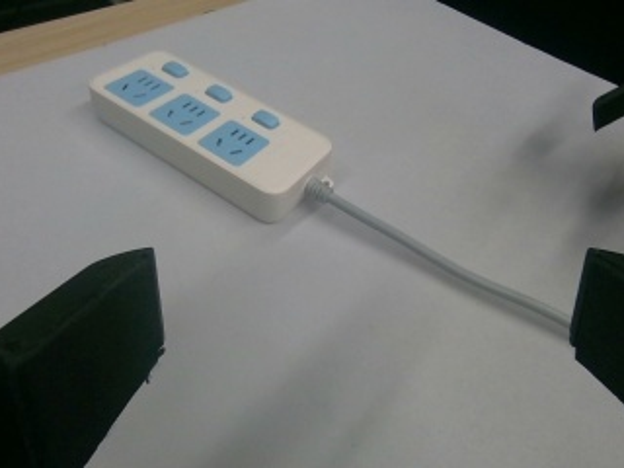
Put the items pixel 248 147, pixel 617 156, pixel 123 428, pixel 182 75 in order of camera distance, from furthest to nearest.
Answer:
pixel 617 156
pixel 182 75
pixel 248 147
pixel 123 428

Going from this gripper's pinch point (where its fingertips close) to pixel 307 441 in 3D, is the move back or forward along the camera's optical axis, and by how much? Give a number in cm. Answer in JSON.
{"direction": "forward", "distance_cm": 8.4}

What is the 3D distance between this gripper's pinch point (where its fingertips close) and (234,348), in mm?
131

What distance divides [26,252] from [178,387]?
118 millimetres

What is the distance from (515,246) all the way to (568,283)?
0.041 meters

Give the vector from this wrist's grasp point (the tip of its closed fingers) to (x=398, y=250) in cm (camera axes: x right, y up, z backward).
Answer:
(4.3, -0.3, -16.4)

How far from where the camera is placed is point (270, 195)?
0.838ft

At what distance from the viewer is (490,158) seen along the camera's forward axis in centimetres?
35.1

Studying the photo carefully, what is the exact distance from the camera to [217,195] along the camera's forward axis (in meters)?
0.283

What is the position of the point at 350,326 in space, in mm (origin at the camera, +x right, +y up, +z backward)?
(22, -52, -237)

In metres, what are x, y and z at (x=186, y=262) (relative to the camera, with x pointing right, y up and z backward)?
(-0.073, -0.016, -0.249)

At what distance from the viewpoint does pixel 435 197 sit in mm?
313

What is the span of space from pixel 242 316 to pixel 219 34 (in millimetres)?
303

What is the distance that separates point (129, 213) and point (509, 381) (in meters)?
0.244

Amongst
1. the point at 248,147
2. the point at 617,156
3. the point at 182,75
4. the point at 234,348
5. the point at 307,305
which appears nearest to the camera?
the point at 234,348

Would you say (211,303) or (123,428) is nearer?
(123,428)

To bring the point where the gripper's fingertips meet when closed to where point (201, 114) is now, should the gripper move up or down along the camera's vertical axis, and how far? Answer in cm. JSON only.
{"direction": "up", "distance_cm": 8.8}

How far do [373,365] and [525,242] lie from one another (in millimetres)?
155

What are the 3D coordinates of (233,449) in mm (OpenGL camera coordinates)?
(-35, -97, -191)

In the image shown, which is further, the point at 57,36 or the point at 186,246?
the point at 57,36

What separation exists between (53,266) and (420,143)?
27.6cm

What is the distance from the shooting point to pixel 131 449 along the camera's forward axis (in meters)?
0.186

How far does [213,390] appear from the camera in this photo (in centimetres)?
20.6

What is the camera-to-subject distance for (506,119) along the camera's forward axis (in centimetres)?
39.2

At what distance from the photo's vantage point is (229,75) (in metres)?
0.372

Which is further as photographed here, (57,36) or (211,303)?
(57,36)

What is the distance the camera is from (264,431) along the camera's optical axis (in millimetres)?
198
